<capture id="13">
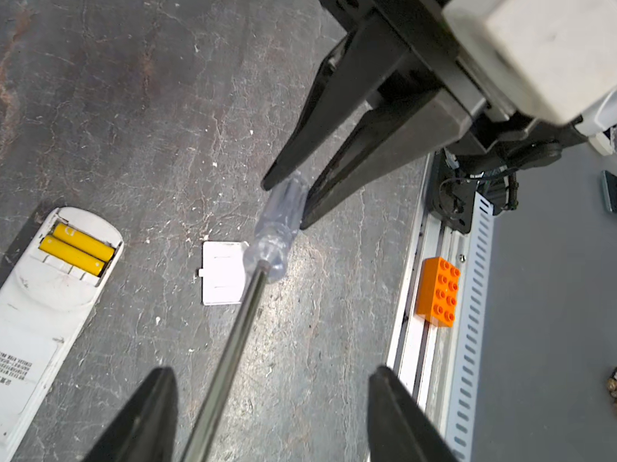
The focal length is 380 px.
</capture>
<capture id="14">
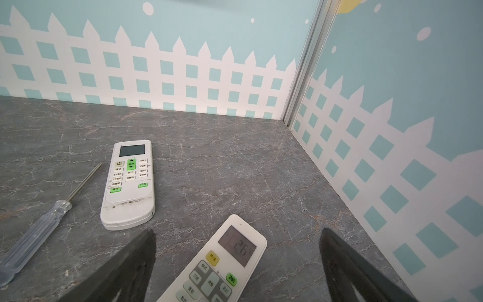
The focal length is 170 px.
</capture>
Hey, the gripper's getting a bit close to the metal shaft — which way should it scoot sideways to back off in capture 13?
Right.

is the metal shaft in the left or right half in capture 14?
Left.

